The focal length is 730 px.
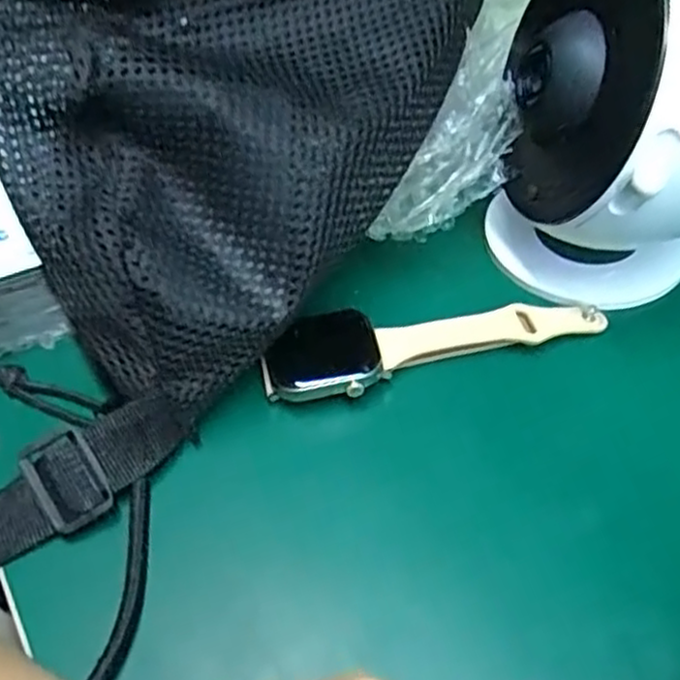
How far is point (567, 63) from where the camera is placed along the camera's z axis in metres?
0.24

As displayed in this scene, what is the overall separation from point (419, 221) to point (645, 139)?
0.09 meters

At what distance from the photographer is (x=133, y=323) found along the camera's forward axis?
226 millimetres

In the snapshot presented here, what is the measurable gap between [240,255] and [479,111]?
12.2 centimetres

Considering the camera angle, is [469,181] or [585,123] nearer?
[585,123]

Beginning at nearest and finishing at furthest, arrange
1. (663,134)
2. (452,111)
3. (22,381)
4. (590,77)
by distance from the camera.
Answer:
(663,134) < (590,77) < (22,381) < (452,111)

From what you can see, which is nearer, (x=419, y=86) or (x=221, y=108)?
(x=221, y=108)

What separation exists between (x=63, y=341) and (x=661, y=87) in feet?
0.76

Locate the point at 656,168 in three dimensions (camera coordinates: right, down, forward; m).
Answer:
(0.096, -0.052, 0.220)

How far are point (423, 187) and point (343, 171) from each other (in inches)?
2.32

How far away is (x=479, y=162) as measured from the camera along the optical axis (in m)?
0.28

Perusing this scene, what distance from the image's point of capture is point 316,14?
0.856 feet

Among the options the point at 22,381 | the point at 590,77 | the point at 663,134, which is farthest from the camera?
the point at 22,381

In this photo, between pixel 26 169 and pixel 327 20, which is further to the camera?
pixel 327 20

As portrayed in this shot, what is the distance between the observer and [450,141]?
29.4cm

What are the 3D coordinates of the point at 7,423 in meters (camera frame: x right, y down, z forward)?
(-0.121, 0.031, 0.267)

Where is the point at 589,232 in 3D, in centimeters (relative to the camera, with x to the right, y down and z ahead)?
(8.8, -3.8, 25.5)

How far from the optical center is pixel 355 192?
24.7cm

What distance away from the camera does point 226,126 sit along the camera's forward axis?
22.5 centimetres

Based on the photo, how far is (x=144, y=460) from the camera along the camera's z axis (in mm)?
240

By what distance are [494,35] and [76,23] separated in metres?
0.17

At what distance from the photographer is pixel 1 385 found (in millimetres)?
275

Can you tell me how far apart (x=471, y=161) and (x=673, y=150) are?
8.2 cm
